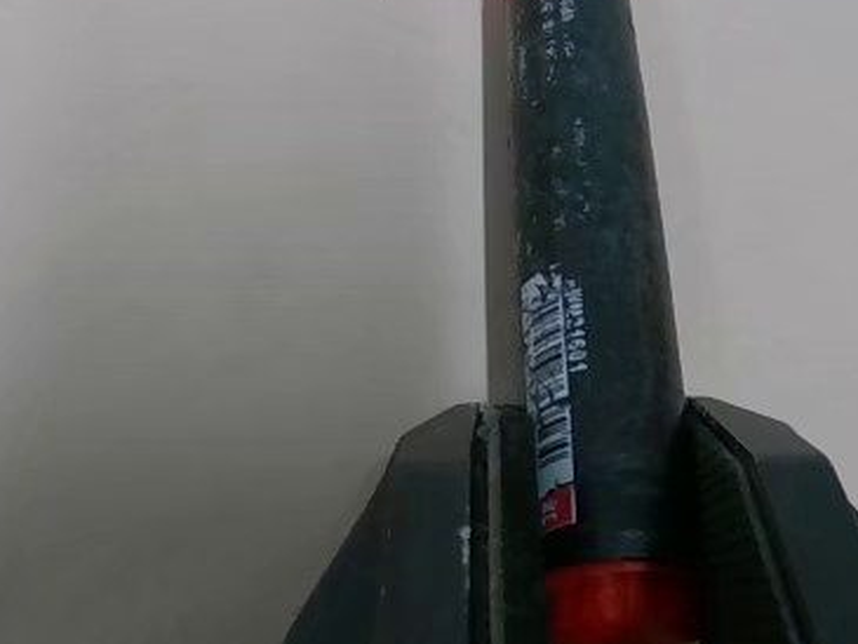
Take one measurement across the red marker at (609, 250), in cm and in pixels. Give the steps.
Physical span ≈ 1.6 cm
Endpoints: (513, 261), (663, 244)
Apparent span = √((663 − 513)² + (261 − 244)²) = 151 px
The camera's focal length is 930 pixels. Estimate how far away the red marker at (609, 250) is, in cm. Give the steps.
Distance from the camera = focal length × physical span / apparent span = 930 × 1.6 / 151 = 9.9 cm
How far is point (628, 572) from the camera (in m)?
0.08
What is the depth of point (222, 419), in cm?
10.0
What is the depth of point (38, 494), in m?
0.09
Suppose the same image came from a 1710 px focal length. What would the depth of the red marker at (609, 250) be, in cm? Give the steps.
Distance from the camera = focal length × physical span / apparent span = 1710 × 1.6 / 151 = 18.1 cm
